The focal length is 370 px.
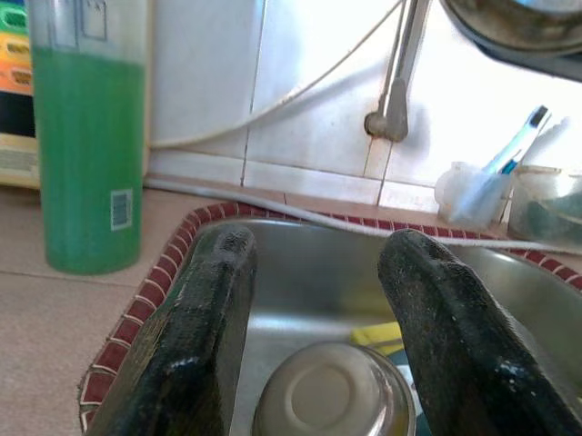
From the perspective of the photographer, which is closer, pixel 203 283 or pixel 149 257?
pixel 203 283

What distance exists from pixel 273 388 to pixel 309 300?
0.436 feet

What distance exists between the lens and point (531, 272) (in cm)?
41.5

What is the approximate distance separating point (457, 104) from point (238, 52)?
0.286m

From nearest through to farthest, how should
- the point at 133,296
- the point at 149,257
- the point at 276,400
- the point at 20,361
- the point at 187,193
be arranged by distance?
the point at 20,361, the point at 133,296, the point at 149,257, the point at 276,400, the point at 187,193

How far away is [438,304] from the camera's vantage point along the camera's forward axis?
0.230 feet

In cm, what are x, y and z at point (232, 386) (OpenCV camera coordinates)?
(-1.2, 3.4, 7.1)

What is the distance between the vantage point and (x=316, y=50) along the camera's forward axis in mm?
434

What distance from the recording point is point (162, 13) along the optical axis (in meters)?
0.404

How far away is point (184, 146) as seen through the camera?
45.2 centimetres

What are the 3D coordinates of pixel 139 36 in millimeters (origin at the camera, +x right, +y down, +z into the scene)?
(-90, -105, 212)

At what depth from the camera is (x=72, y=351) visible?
0.556 feet

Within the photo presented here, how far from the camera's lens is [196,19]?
0.411 meters

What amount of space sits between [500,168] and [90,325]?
1.483 feet

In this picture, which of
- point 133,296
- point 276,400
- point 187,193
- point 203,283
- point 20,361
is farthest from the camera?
point 187,193

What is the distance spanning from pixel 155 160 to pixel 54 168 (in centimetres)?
25.2

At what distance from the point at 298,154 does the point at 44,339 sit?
35.4 centimetres

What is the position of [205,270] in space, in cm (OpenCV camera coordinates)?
(-1.7, 1.1, 7.2)

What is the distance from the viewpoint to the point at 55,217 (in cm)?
21.6

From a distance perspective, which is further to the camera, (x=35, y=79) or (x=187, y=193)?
(x=187, y=193)

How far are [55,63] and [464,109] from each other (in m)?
0.456

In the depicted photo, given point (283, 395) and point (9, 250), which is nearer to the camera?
point (9, 250)

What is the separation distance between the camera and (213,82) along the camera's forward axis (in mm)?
433
